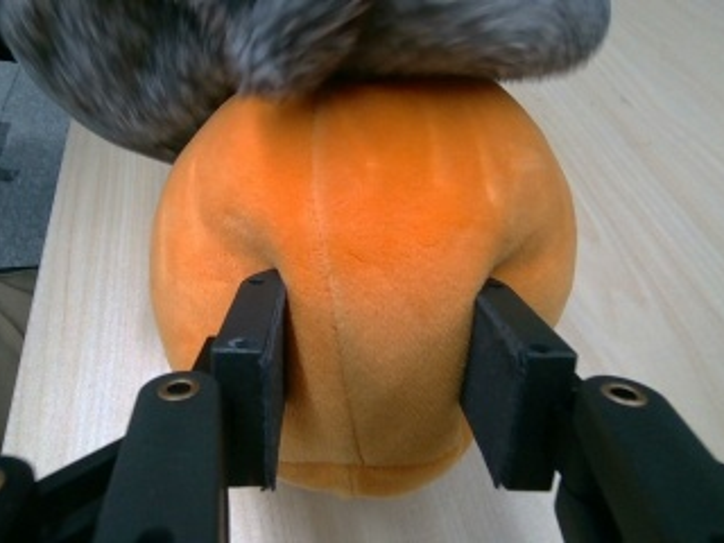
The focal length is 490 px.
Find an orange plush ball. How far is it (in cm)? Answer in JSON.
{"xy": [376, 186], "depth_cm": 8.3}
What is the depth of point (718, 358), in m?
0.20
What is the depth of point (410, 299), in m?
0.08
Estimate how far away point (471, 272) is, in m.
0.08
